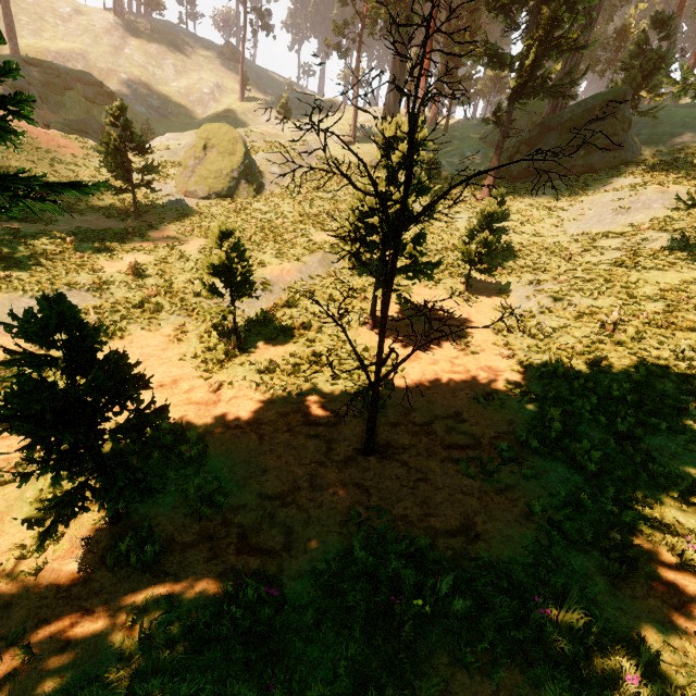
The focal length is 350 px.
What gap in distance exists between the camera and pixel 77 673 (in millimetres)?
3715

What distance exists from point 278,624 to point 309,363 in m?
6.46

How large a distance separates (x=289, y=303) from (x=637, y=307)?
38.7 feet

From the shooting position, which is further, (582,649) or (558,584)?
(558,584)

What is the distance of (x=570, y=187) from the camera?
80.1 ft

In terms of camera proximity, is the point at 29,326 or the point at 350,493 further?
the point at 350,493

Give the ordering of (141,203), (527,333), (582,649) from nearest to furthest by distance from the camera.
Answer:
(582,649)
(527,333)
(141,203)

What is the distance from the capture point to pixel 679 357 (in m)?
8.52

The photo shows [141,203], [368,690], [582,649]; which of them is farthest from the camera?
[141,203]

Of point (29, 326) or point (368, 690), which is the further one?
point (29, 326)

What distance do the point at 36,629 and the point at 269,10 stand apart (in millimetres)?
69211

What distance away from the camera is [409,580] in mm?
4633

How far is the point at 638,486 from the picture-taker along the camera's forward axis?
5953 mm

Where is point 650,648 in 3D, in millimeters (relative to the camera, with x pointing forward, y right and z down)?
(3477, 3026, 3004)

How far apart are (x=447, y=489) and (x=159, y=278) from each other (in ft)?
43.8

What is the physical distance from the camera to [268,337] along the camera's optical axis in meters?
11.4

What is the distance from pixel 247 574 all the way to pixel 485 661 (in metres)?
3.05

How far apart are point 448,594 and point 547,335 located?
8967 millimetres

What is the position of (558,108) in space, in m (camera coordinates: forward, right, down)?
(27.56, 16.67, -18.99)

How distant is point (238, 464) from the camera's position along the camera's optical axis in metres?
6.64

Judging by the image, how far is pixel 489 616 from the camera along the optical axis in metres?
4.20

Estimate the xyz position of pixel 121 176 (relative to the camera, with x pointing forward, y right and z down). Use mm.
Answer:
(21359, -13917, -10513)

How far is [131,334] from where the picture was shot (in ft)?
37.0
